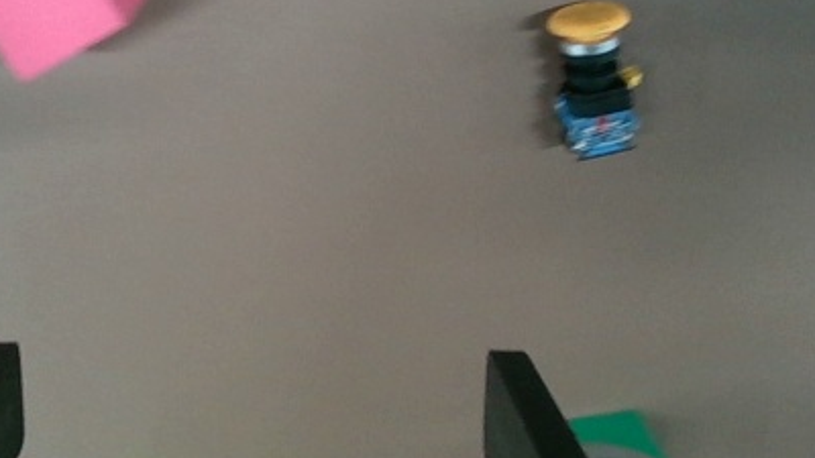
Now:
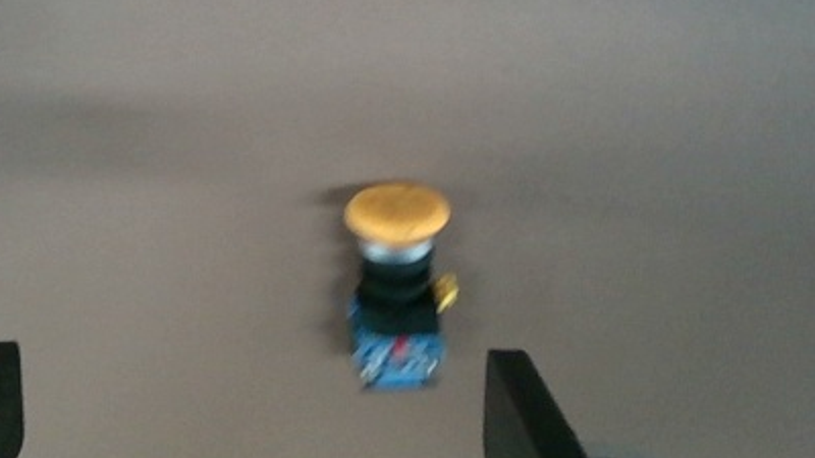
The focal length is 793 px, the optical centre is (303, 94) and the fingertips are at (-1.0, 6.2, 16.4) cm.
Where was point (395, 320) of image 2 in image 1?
[596, 103]
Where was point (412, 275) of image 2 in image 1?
[606, 64]
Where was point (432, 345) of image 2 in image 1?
[628, 119]
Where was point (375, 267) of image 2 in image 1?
[577, 61]
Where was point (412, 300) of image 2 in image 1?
[608, 84]
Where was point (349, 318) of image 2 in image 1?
[557, 111]
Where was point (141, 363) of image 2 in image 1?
[399, 177]
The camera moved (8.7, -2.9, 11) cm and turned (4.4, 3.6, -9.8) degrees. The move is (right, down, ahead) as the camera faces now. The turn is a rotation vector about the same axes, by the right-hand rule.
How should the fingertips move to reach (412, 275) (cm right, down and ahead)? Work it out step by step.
In image 1: (606, 64)
Lens distortion: small
Corrected for the turn = (606, 64) rotated by (-4.4, -3.6, 9.8) degrees = (547, 171)
Parallax in x = 547 − 412 = 135 px
Pixels from centre = 547 − 303 = 244 px
Depth = (focal length × move right − pixels from centre × move ahead) ÷ parallax = (793 × 8.7 − 244 × 11) ÷ 135 = (6899.1 − 2684) ÷ 135 = 4215.1 ÷ 135 = 31.2 cm
Right of the camera = (x − centre x) × depth ÷ focal length = (412 − 303) × 31.2 ÷ 793 = 4.3 cm
Down from the camera = (y − centre y) × depth ÷ focal length = (275 − 94) × 31.2 ÷ 793 = 7.1 cm
Offset = (right, down, depth) − fingertips = (4.3, 7.1, 31.2) − (-1.0, 6.2, 16.4) = (5.3, 0.9, 14.8) cm
Would closing now pinch that exact spot? no
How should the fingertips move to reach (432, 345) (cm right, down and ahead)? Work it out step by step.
In image 1: (628, 119)
Lens distortion: small
Corrected for the turn = (628, 119) rotated by (-4.4, -3.6, 9.8) degrees = (560, 229)
Parallax in x = 560 − 432 = 128 px
Pixels from centre = 560 − 303 = 257 px
Depth = (focal length × move right − pixels from centre × move ahead) ÷ parallax = (793 × 8.7 − 257 × 11) ÷ 128 = (6899.1 − 2827) ÷ 128 = 4072.1 ÷ 128 = 31.8 cm
Right of the camera = (x − centre x) × depth ÷ focal length = (432 − 303) × 31.8 ÷ 793 = 5.2 cm
Down from the camera = (y − centre y) × depth ÷ focal length = (345 − 94) × 31.8 ÷ 793 = 10.1 cm
Offset = (right, down, depth) − fingertips = (5.2, 10.1, 31.8) − (-1.0, 6.2, 16.4) = (6.2, 3.9, 15.4) cm
Would closing now pinch that exact spot? no
